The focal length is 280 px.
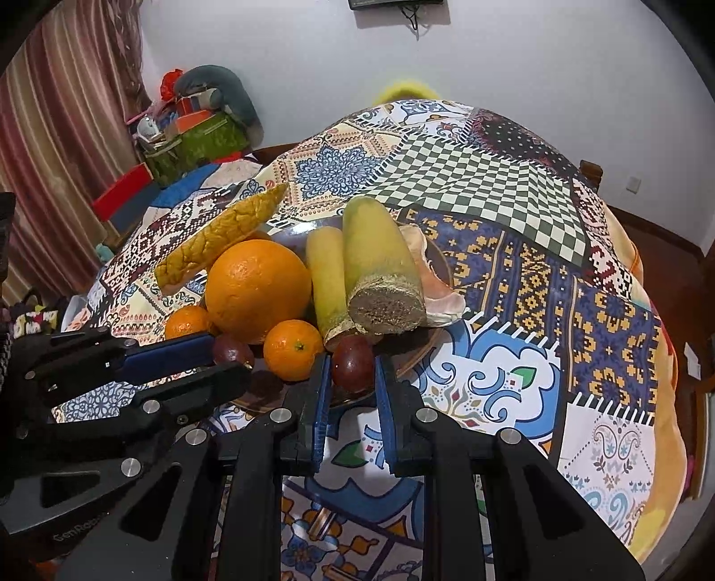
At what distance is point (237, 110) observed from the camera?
3.968ft

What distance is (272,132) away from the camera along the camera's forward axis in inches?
54.80

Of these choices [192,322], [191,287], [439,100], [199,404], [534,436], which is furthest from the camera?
[439,100]

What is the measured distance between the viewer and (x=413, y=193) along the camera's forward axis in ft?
0.93

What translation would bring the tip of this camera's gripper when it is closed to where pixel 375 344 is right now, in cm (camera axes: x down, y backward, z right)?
(-0.9, -2.6, 1.3)

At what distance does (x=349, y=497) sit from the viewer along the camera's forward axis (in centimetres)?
10.7

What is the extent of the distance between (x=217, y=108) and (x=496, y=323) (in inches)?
67.39

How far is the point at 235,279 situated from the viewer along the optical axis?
0.14 m

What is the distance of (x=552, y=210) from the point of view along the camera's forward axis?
23.5 centimetres

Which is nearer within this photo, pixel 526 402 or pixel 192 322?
pixel 526 402

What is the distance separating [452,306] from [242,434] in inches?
4.57

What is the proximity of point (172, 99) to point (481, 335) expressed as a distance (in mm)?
2009

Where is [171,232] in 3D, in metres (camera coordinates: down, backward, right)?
(-0.081, -0.294, -0.227)

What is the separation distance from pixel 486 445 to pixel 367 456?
0.234ft

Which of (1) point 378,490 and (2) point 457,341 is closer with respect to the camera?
(1) point 378,490

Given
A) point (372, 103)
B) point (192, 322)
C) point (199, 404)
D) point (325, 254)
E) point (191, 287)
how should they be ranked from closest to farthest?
point (199, 404) < point (192, 322) < point (325, 254) < point (191, 287) < point (372, 103)

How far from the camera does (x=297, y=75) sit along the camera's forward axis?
106.7cm

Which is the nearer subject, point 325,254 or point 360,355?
point 360,355

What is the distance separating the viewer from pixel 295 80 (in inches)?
42.85

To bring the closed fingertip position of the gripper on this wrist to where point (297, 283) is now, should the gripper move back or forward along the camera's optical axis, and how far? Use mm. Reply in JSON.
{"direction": "forward", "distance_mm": 27}

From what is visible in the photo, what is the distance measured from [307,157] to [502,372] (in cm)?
37.8

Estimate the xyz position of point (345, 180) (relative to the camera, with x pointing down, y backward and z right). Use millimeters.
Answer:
(-148, -334, -5)

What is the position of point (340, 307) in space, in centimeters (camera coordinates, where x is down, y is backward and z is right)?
(0.6, -14.7, -0.5)

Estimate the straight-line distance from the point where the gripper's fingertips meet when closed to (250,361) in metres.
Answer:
0.05

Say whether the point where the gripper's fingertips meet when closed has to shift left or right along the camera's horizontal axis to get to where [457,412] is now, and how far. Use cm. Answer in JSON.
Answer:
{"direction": "right", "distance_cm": 5.4}

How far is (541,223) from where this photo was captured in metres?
0.21

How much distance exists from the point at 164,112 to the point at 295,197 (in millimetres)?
1709
